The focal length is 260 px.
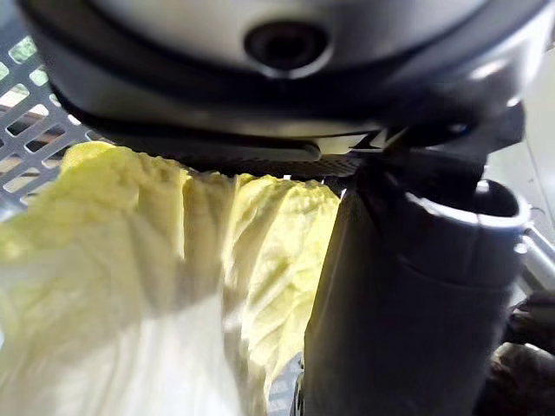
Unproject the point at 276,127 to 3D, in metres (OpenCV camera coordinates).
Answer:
(-0.003, -0.020, 0.055)

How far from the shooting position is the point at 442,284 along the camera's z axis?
48 mm

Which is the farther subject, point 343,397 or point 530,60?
point 343,397

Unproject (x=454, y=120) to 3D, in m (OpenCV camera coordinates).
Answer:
(0.032, -0.020, 0.051)

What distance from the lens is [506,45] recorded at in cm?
4.0

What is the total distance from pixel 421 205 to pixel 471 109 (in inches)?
0.83

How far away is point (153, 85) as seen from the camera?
0.048 meters

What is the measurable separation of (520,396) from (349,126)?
0.373ft

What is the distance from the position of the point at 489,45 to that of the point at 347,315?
57 millimetres

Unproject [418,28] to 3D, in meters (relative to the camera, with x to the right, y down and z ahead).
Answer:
(0.019, -0.029, 0.038)

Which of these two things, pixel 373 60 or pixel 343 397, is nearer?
pixel 373 60

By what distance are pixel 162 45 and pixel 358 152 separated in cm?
4.4

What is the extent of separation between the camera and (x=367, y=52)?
0.042 m

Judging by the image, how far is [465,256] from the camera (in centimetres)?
4.6

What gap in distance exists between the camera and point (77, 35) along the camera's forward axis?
0.129ft

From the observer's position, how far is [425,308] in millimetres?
50

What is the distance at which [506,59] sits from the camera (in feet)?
0.138

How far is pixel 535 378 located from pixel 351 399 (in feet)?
0.234

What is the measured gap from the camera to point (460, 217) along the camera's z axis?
4.6 centimetres
